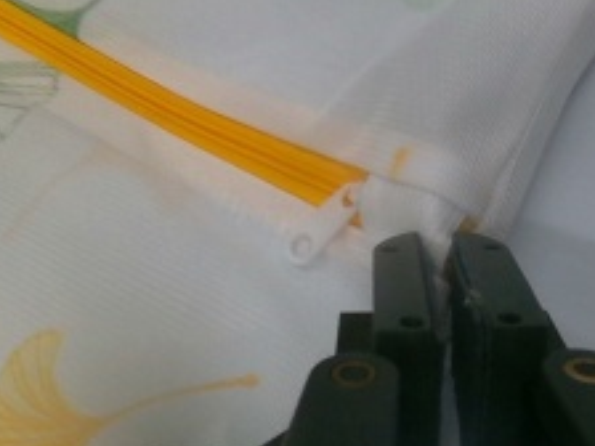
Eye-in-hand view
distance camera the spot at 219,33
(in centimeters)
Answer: 16.1 cm
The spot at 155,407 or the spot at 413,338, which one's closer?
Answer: the spot at 413,338
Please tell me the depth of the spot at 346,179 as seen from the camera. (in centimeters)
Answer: 12.3 cm
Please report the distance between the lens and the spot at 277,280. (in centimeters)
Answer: 12.2 cm
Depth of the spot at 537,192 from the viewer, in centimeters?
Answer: 12.3 cm
